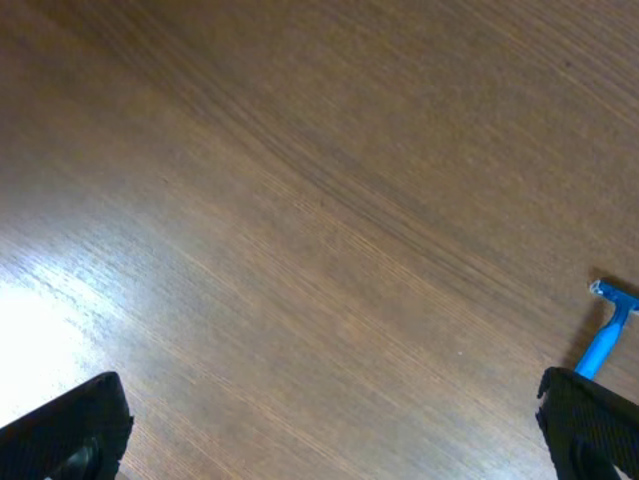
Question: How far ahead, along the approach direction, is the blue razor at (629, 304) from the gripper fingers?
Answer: 7.3 inches.

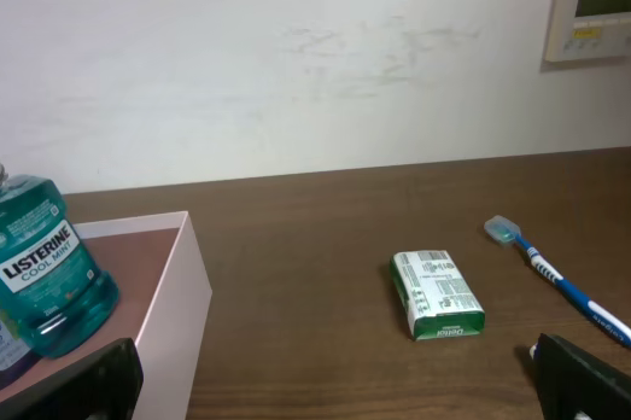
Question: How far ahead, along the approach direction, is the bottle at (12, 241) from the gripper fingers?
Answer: 6.1 inches.

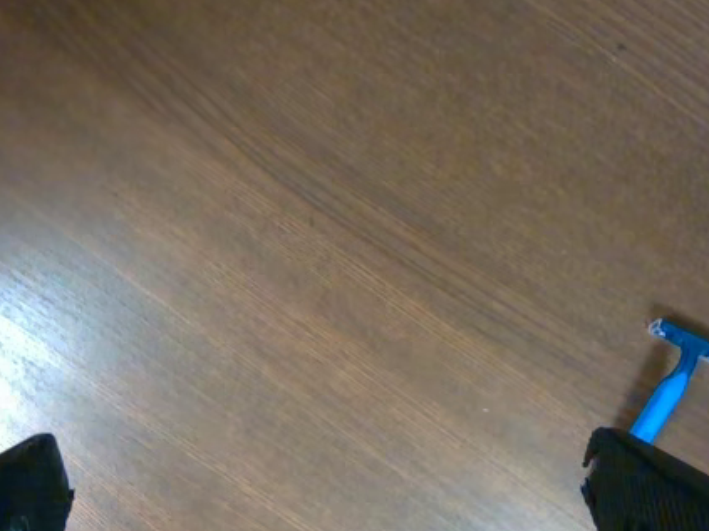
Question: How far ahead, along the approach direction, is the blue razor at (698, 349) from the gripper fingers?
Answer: 7.3 inches.

